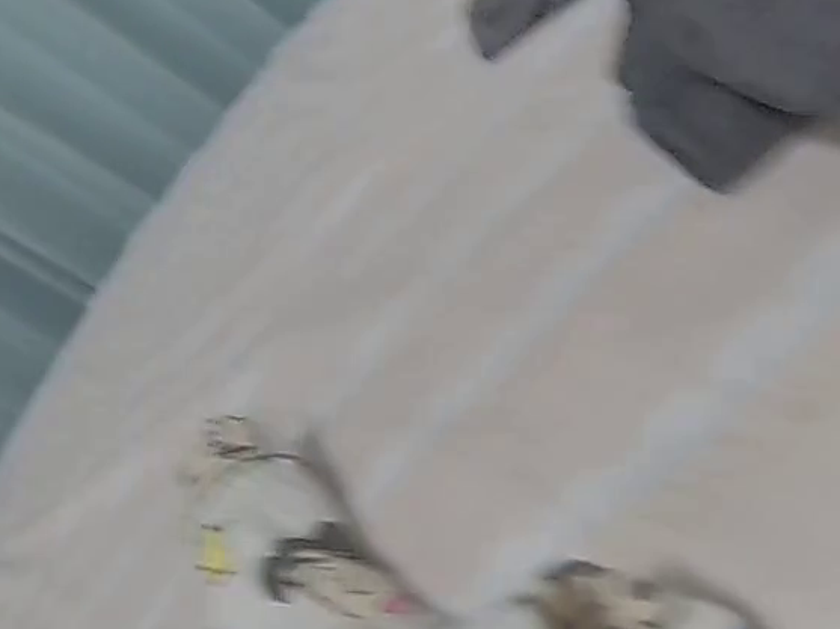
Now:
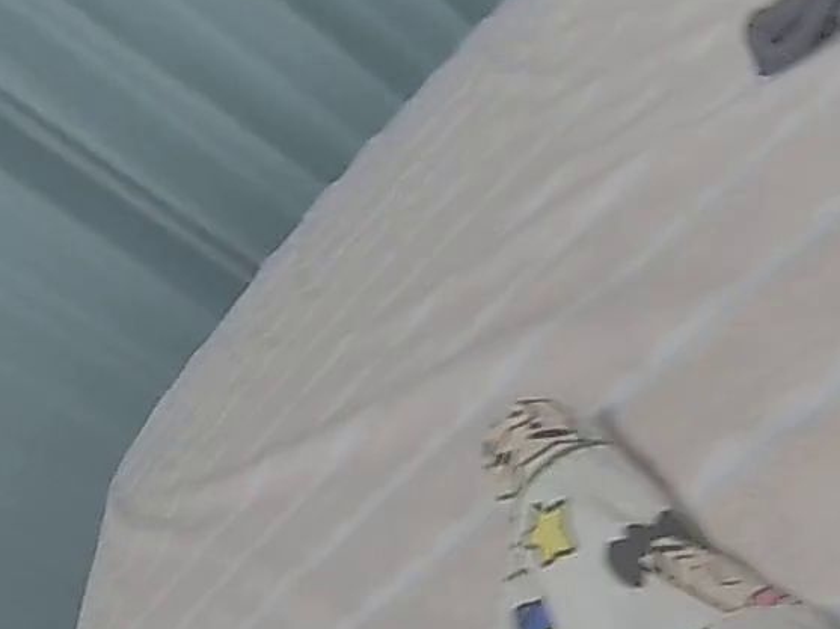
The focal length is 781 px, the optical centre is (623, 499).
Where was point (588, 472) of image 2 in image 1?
[260, 488]
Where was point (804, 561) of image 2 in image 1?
[438, 564]
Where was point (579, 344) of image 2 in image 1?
[302, 356]
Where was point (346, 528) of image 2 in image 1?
[124, 559]
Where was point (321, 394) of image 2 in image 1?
[121, 423]
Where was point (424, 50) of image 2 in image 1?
[252, 62]
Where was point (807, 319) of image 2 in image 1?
[471, 310]
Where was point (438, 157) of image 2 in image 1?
[236, 173]
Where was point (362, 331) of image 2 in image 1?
[157, 356]
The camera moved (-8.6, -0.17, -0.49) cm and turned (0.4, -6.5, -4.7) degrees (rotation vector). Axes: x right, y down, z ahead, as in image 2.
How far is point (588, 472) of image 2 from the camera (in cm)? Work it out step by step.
In image 1: (260, 488)
Lens distortion: too large to triangulate
Depth by eye ≈ 27.0 cm
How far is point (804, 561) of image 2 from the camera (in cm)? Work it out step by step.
In image 1: (438, 564)
Lens distortion: small
Corrected for the turn = (438, 564) rotated by (-0.4, 6.5, 4.7) degrees = (525, 557)
Parallax in x = 525 - 804 = -279 px
Pixels from centre = 525 - 623 = -98 px
Depth = (focal length * move right - pixels from centre * move ahead) / parallax = (781 * (-8.6) - (-98) * (-0.49)) / (-279) = (-6716.6 - 48.02) / (-279) = -6764.62 / (-279) = 24.2 cm
